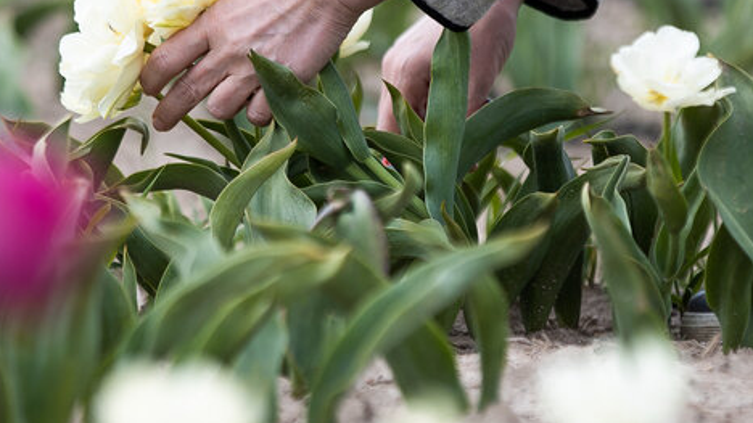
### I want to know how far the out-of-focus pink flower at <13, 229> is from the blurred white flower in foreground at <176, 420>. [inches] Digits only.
10.9

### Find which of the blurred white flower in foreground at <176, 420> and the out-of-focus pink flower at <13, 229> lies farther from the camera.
out-of-focus pink flower

